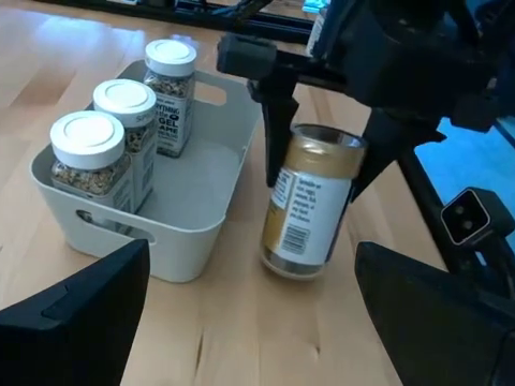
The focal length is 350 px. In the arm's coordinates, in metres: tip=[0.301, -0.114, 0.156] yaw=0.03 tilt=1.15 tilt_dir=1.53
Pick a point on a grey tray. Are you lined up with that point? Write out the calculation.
Grey tray: at (200, 232)
Where the gripper would land if lowered straight down: below the image
Error right in the image ≈ -0.006 m
Error up in the image ≈ 0.075 m
Image right, in the arm's axes = (cos(yaw), sin(yaw)) = (cos(0.03), sin(0.03)) = (1.000, 0.030)
Image up, in the arm's axes = (-sin(yaw), cos(yaw)) = (-0.030, 1.000)
Move = error right × image right + error up × image up = -0.006 × (1.000, 0.030) + 0.075 × (-0.030, 1.000) = (-0.008, 0.075) m
Target = tip + move = (0.301, -0.114) + (-0.008, 0.075) = (0.293, -0.039) m
Distance to move = √((-0.008)² + 0.075²) = 0.075 m
Lined up (within 0.02 m)? 0.075 ≥ 0.02, so no
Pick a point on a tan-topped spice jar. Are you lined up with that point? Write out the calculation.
Tan-topped spice jar: at (306, 204)
Where the gripper would land if lowered straight down: below the image
Error right in the image ≈ 0.065 m
Error up in the image ≈ 0.100 m
Image right, in the arm's axes = (cos(yaw), sin(yaw)) = (cos(0.03), sin(0.03)) = (1.000, 0.030)
Image up, in the arm's axes = (-sin(yaw), cos(yaw)) = (-0.030, 1.000)
Move = error right × image right + error up × image up = 0.065 × (1.000, 0.030) + 0.100 × (-0.030, 1.000) = (0.062, 0.102) m
Target = tip + move = (0.301, -0.114) + (0.062, 0.102) = (0.363, -0.012) m
Distance to move = √(0.062² + 0.102²) = 0.119 m
Lined up (within 0.02 m)? 0.119 ≥ 0.02, so no
